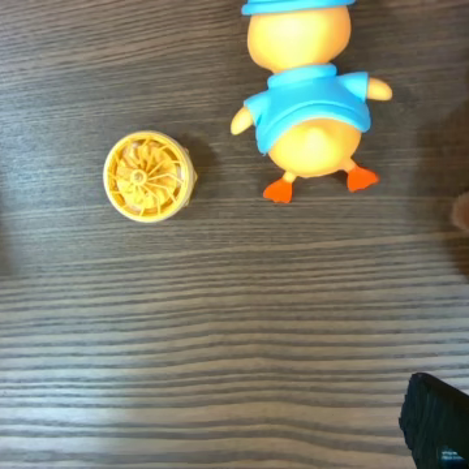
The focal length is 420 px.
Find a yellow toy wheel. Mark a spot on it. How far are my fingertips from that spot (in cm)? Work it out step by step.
Where the fingertips would meet: pixel (203, 388), depth ≈ 9.5 cm
Yellow toy wheel: pixel (149, 168), depth ≈ 23.7 cm
Ahead = object depth - fingertip depth = 23.7 - 9.5 = 14.2 cm
Right of the fingertips ≈ -3.1 cm
Down from the fingertips ≈ -7.1 cm
Distance = sqrt(ahead^2 + right^2 + down^2) = sqrt(14.2^2 + (-3.1)^2 + (-7.1)^2) = 16.2 cm
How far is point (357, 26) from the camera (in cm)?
23.1
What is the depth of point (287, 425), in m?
0.27
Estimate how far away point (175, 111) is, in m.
0.25
